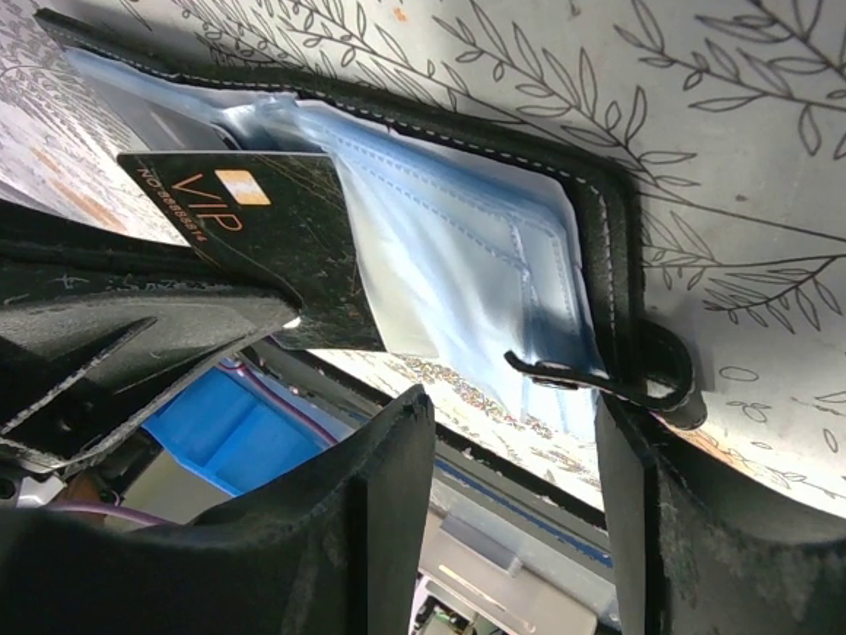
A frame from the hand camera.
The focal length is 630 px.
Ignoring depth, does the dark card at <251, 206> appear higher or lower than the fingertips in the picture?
Higher.
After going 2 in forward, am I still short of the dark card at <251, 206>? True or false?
False.
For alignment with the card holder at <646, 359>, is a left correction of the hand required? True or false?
False.
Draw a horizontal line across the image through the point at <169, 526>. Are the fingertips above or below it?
Above.
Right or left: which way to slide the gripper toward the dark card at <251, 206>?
Left.
